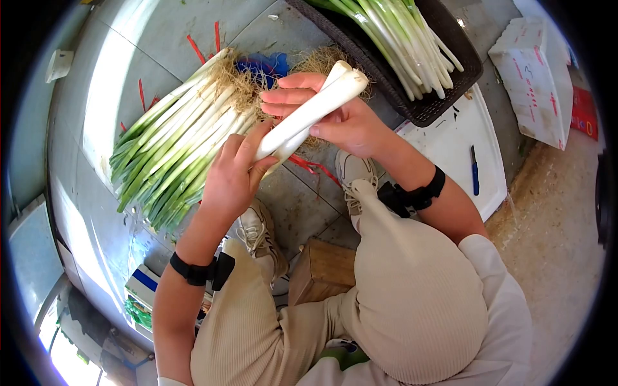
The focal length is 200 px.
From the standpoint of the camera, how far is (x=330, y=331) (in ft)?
1.20

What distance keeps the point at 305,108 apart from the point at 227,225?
196 mm

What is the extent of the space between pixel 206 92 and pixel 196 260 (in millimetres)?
369

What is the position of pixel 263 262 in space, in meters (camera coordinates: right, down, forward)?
(-0.121, 0.162, 0.495)

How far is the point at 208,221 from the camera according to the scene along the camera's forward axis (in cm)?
25.5

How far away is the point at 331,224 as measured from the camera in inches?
24.96

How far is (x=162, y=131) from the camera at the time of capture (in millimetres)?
419

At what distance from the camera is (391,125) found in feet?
1.60

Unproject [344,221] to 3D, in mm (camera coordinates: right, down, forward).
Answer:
(114, 69, 631)

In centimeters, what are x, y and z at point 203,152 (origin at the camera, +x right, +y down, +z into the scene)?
(-28.8, -13.1, 47.3)

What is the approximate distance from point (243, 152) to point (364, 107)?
15.9 centimetres

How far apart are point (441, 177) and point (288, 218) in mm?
469

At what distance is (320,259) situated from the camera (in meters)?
0.57

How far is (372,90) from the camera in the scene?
17.54 inches

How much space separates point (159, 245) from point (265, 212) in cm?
54.8

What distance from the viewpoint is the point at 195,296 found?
0.862 ft

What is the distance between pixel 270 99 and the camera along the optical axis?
0.670 ft

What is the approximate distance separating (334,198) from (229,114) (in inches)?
15.01
